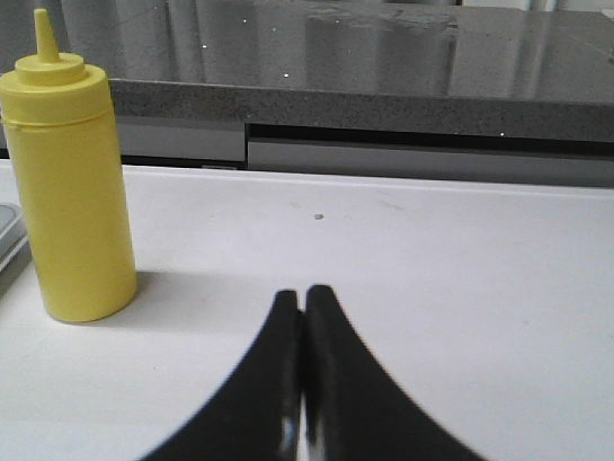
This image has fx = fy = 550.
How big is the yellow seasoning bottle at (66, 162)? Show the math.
Actual span ≈ 19.7 cm
Opposite edges: (37, 9), (97, 318)
Span in pixels = √((97 - 37)² + (318 - 9)²) = 315 px
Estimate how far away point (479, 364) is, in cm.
35.4
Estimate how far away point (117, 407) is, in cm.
31.4
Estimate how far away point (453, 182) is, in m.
0.596
